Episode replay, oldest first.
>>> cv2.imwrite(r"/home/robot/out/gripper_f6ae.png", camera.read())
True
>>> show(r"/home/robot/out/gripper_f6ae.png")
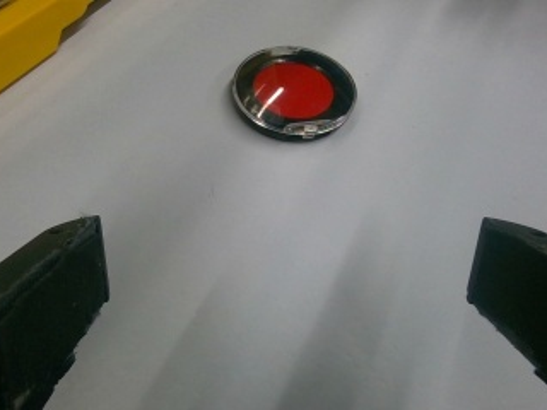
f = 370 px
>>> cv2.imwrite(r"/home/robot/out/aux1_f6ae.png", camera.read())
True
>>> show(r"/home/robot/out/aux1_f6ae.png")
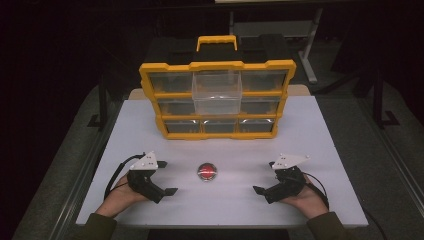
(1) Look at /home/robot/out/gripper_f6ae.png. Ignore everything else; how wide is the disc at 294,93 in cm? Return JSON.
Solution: {"estimate_cm": 6.3}
